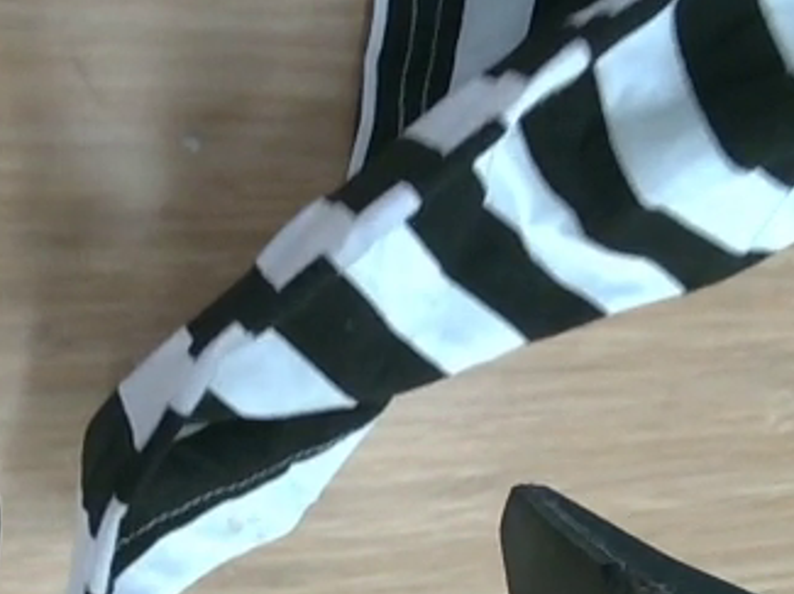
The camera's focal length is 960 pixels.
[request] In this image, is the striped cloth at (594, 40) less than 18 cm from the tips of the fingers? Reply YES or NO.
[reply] YES.
